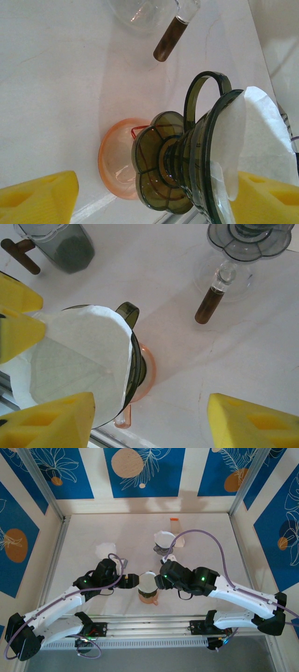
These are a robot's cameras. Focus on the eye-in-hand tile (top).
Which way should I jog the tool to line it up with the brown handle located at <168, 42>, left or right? Right
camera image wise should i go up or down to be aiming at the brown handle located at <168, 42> Up
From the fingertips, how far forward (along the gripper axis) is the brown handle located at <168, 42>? 0.190 metres
